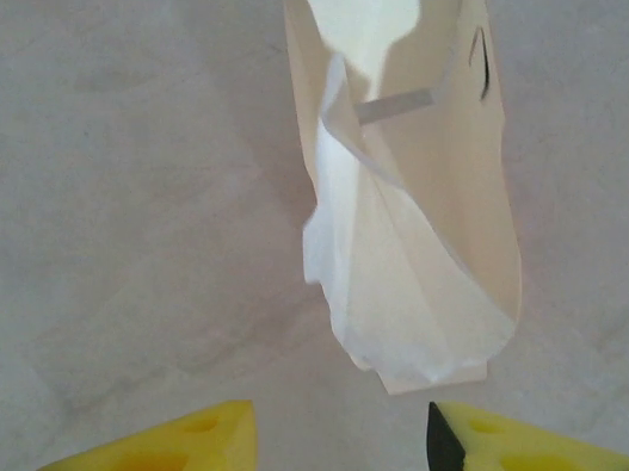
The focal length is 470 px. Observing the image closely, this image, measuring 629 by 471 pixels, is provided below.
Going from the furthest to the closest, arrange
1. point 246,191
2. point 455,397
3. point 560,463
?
point 246,191
point 455,397
point 560,463

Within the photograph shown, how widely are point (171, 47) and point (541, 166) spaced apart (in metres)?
0.191

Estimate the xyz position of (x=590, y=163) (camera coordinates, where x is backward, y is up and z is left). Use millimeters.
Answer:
(-210, 33, -127)

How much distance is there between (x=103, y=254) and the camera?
23.8 cm

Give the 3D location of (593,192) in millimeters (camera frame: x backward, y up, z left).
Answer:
(-209, 20, -128)

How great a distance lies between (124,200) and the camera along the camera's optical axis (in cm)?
23.9

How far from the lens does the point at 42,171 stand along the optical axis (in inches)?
9.70

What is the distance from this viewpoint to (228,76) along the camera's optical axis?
0.238 metres

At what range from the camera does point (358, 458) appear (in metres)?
0.211

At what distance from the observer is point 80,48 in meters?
0.250

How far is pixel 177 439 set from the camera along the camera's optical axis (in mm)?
74

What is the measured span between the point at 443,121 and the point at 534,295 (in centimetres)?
9.1

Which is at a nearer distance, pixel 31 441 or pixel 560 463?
pixel 560 463

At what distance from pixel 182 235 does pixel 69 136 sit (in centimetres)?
8.0

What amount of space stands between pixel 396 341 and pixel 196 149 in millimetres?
146

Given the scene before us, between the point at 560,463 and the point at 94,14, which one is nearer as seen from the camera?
the point at 560,463

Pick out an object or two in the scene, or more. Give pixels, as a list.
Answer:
- cream holder (462, 163)

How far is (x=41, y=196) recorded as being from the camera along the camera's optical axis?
0.245 metres
